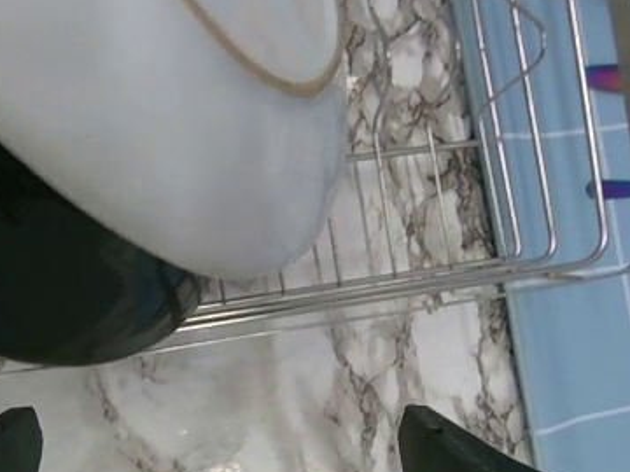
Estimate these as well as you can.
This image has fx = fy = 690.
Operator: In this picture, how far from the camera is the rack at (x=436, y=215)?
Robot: 38.4 centimetres
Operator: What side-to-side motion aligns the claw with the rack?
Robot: right 11.5 centimetres
